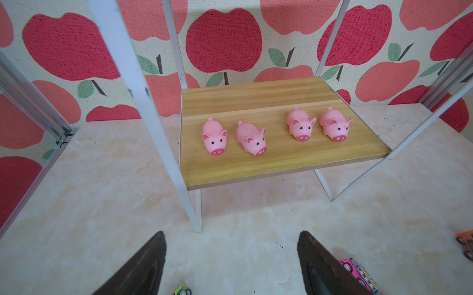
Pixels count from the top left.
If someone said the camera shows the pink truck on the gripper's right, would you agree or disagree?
agree
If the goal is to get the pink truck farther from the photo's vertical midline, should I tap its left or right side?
left
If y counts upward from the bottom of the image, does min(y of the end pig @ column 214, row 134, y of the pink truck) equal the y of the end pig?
no
